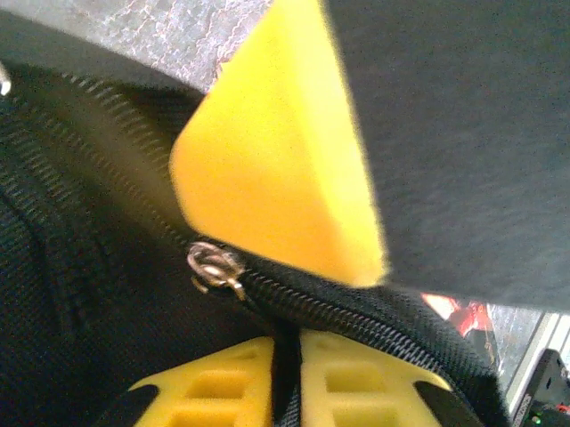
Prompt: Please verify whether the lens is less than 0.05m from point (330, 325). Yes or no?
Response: no

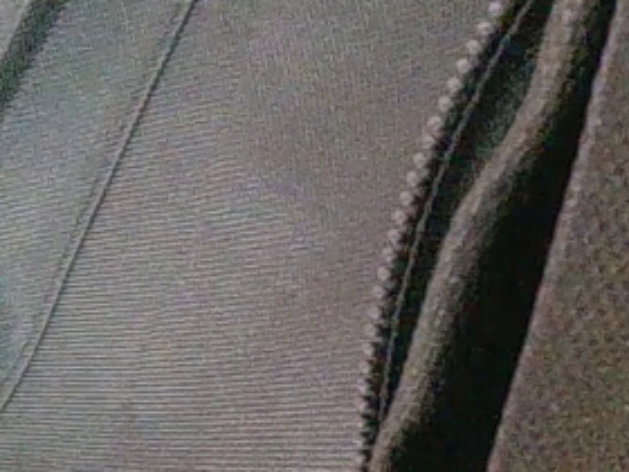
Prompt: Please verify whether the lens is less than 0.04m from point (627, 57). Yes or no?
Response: no

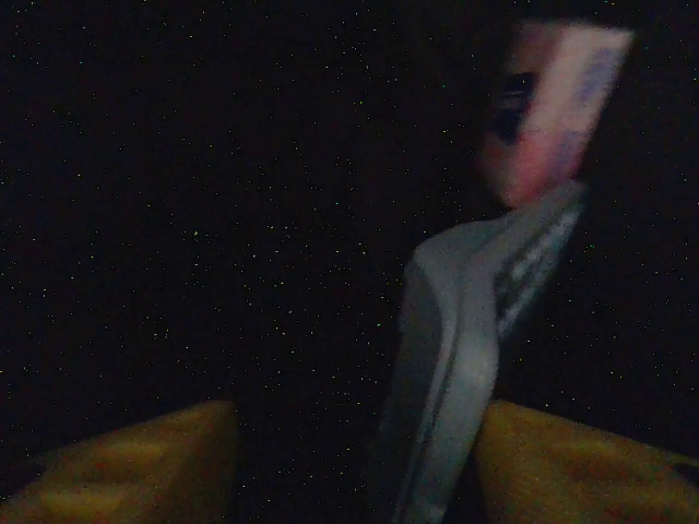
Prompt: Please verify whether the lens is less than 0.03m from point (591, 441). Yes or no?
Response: no

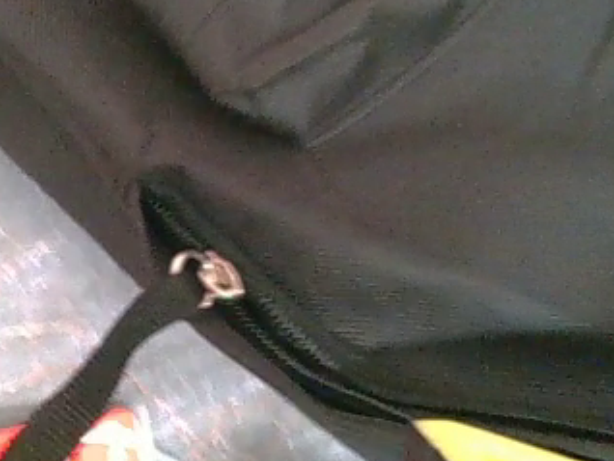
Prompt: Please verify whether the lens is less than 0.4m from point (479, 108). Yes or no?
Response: yes

